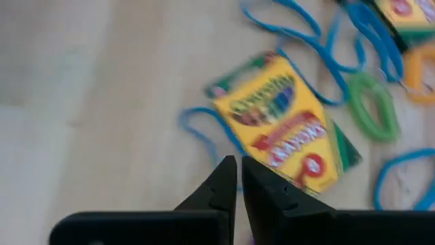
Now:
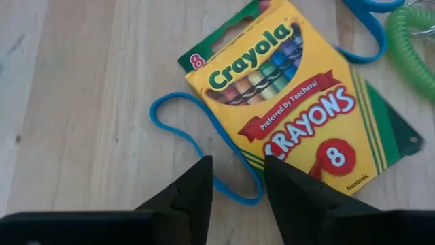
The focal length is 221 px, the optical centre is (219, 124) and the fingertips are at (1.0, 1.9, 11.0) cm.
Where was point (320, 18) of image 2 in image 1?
[305, 69]
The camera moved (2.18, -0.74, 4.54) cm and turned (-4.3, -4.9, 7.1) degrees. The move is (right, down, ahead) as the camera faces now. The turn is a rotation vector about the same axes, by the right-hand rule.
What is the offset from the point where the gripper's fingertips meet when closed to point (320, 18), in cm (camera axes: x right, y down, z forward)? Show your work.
Same point in image 1: (305, 69)
Lens distortion: small
With the camera's turn undone = (305, 69) rotated by (4.3, 4.9, -7.1) degrees = (321, 36)
Shift in y = 36 - 18 = 18 px
Pixels from centre = 36 - 124 = -88 px
Depth = (focal length * move down - pixels from centre * move ahead) / shift = (221 * (-0.74) - (-88) * 4.54) / 18 = (-163.54 - (-399.52)) / 18 = 235.98 / 18 = 13.1 cm
Right of the camera ≈ 6.1 cm
Down from the camera ≈ -6.4 cm
Offset = (right, down, depth) - fingertips = (6.1, -6.4, 13.1) - (1.0, 1.9, 11.0) = (5.1, -8.3, 2.1) cm
Between the fingers? no
